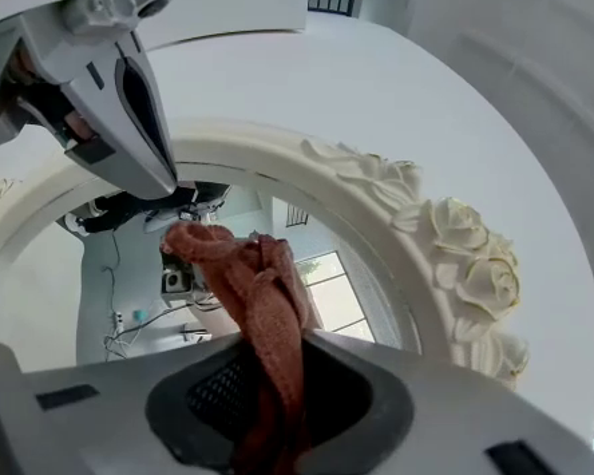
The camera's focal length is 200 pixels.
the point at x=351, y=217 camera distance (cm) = 17.0
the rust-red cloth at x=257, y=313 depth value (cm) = 8.6
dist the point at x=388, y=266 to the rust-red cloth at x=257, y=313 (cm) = 11.6
